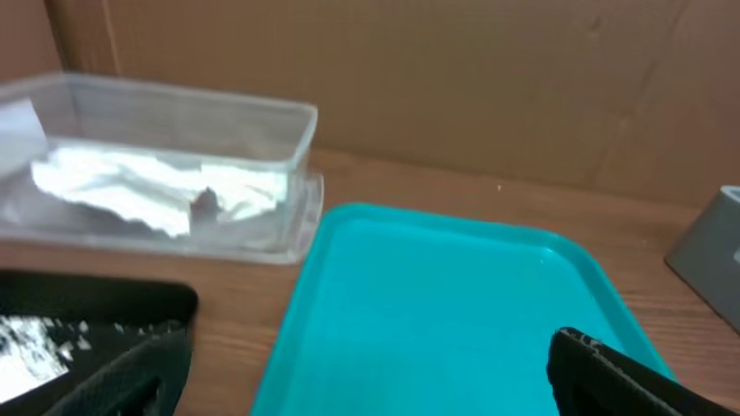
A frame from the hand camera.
The side of the gripper that the large teal serving tray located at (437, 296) is on is the right.
The fingertips would come level with the large teal serving tray after a forward move of 0.208 meters.
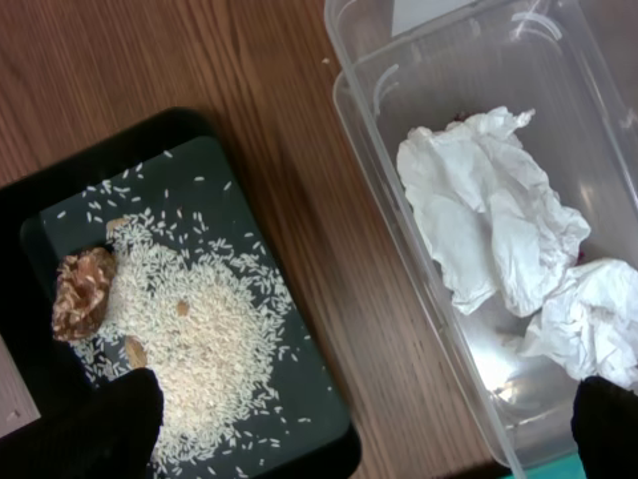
The side of the gripper that the black tray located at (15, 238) is on is the left.
The fingertips would come level with the black tray after a forward move of 0.207 meters.
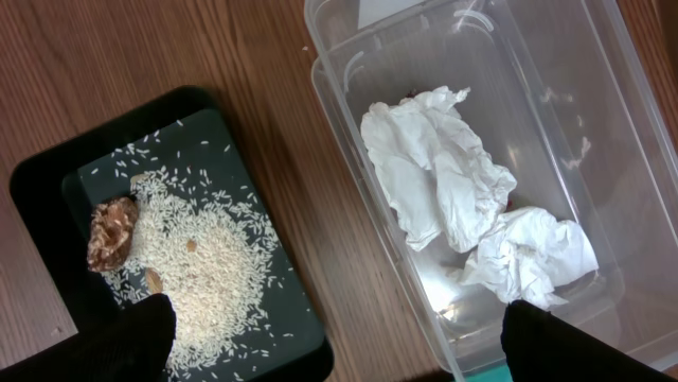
The side of the gripper that the black tray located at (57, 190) is on is the left.
The fingertips would come level with the black tray after a forward move of 0.209 meters.
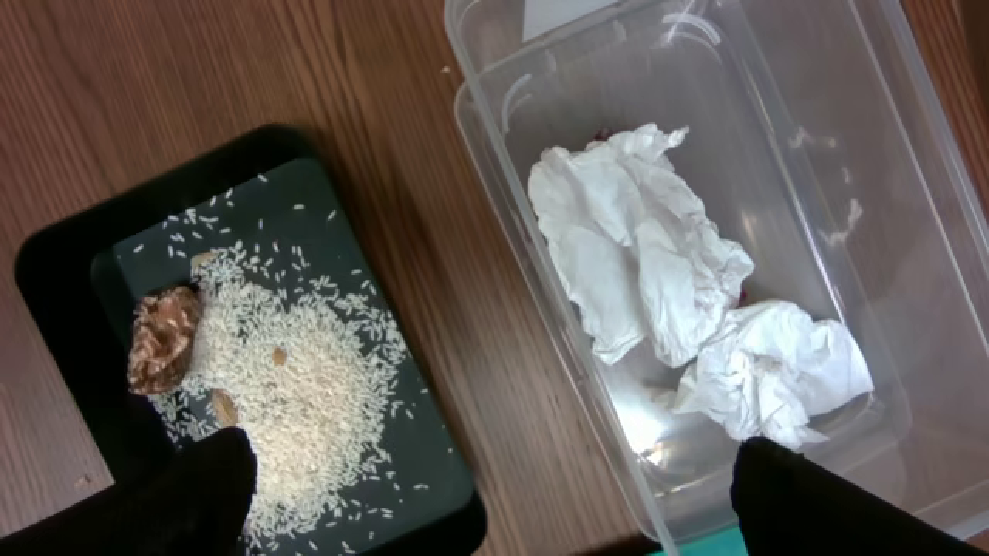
The side of the gripper that the black tray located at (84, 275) is on is the left.
The fingertips would come level with the black tray after a forward move of 0.207 meters.
